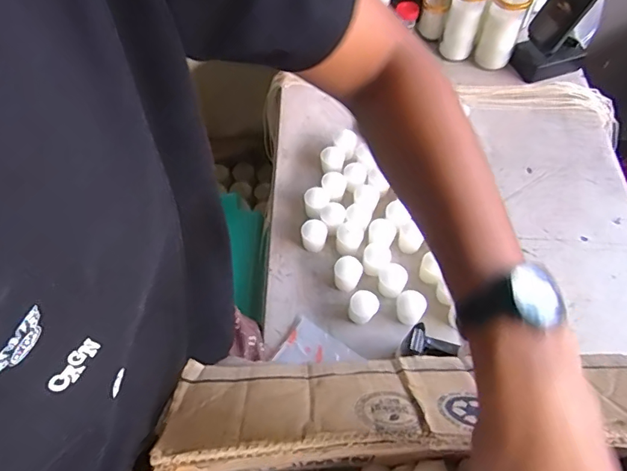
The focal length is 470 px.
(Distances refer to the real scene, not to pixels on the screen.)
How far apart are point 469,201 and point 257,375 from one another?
0.760 ft

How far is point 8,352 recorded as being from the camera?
0.19m

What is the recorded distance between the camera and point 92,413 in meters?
0.24

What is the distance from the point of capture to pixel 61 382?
0.22m

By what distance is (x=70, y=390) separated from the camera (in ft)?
0.73

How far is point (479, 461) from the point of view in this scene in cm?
23.3

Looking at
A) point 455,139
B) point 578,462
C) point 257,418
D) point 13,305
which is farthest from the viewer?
point 257,418

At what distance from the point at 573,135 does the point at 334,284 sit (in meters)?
0.54

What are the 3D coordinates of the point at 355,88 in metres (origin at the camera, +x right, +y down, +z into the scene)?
(0.030, -0.105, 0.339)

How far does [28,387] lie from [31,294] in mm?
46

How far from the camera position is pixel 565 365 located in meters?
0.22

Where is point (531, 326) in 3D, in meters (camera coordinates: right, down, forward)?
(0.102, 0.043, 0.222)

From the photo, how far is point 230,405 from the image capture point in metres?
0.35

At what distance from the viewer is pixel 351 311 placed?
66.3 cm

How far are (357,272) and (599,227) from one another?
1.375 feet

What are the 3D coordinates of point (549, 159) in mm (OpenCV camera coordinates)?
(428, -137, 858)

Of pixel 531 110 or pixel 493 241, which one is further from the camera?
pixel 531 110

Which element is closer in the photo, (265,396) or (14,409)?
(14,409)

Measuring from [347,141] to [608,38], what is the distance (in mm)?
833

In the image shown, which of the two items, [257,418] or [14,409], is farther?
[257,418]

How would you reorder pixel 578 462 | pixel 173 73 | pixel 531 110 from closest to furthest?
pixel 578 462, pixel 173 73, pixel 531 110

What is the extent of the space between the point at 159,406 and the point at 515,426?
0.24 meters

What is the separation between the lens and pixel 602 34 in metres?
1.19
